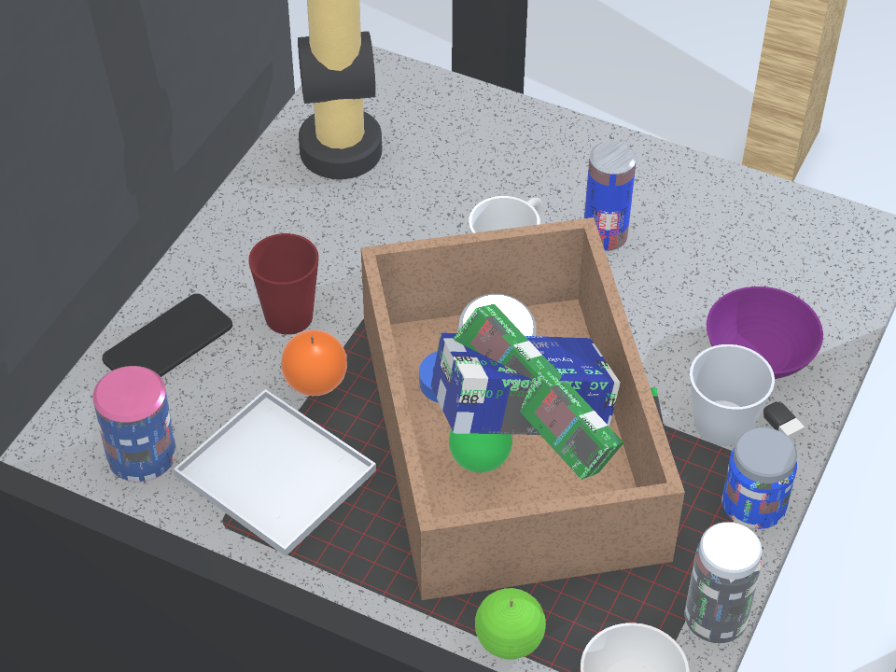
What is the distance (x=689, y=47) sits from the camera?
3.720 m

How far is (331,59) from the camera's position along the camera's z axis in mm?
2101

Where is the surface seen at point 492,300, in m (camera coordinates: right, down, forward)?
(0.049, -0.040, 2.008)

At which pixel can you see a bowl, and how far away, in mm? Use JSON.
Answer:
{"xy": [767, 327], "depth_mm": 2065}

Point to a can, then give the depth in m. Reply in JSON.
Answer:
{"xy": [610, 191], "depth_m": 2.070}

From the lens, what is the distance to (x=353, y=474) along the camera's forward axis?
6.330ft

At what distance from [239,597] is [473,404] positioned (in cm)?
69.8

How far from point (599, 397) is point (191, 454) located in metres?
0.435

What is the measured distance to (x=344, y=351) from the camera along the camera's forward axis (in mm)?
1988

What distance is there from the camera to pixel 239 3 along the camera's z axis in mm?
2293

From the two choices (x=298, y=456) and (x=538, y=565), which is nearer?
(x=538, y=565)

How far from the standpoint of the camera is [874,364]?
10.396 feet

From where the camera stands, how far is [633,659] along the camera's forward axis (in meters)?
1.783

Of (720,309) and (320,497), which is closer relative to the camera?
(320,497)

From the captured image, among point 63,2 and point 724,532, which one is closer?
point 724,532

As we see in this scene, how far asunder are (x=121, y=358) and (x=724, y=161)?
77.5 cm

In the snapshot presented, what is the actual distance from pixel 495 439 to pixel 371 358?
8.56 inches

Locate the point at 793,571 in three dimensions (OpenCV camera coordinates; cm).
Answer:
(54.7, 37.2, 288.7)

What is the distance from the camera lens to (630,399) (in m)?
1.893
